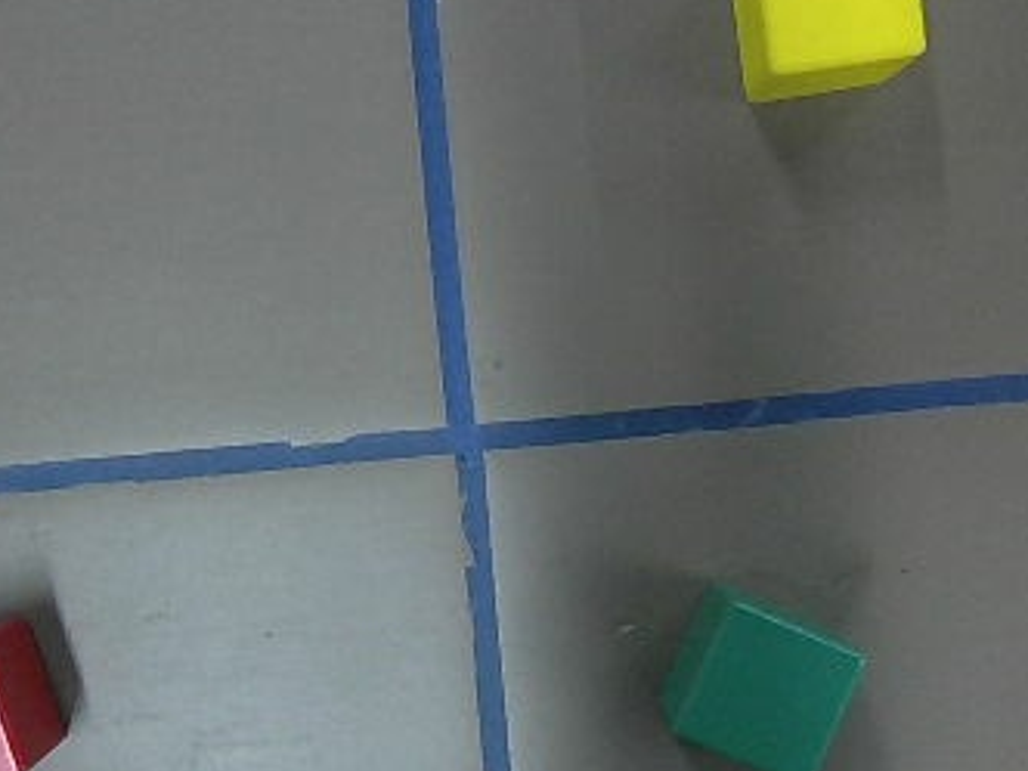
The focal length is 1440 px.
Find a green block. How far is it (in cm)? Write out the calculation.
Position in the image: (760, 685)
Edge pixels: (682, 654), (839, 720)
Apparent size = √((839 - 682)² + (720 - 654)²) = 170 px
Physical size ≈ 5.5 cm
Depth = focal length × physical size / apparent size = 1440 × 5.5 / 170 = 46.6 cm
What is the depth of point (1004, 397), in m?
0.51
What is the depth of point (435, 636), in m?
0.52
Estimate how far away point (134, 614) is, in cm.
52.4
